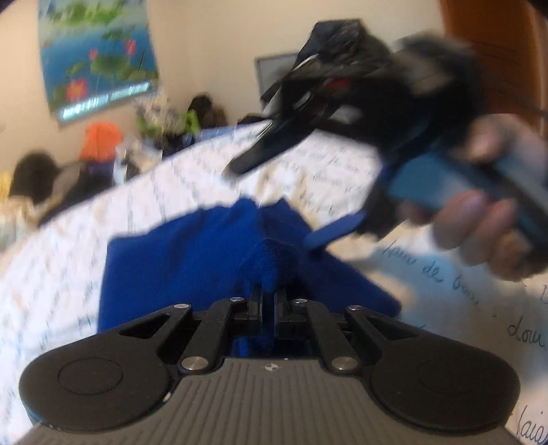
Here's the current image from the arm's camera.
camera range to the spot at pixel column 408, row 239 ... 253 millimeters
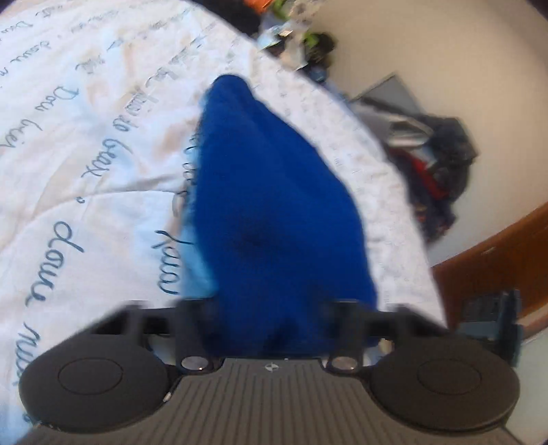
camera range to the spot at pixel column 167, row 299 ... 128 millimeters
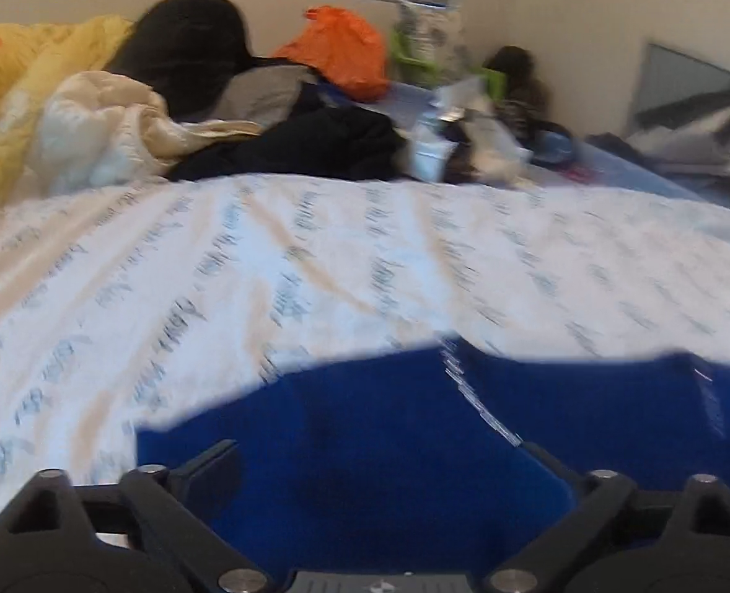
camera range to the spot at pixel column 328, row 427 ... 206 millimeters
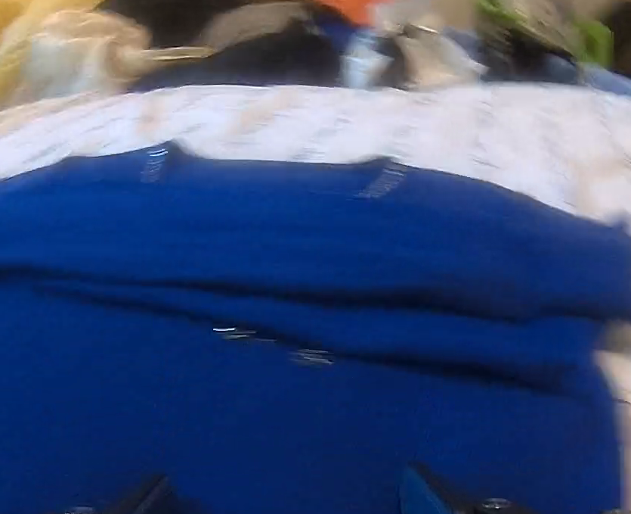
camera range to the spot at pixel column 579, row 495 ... 135 millimeters
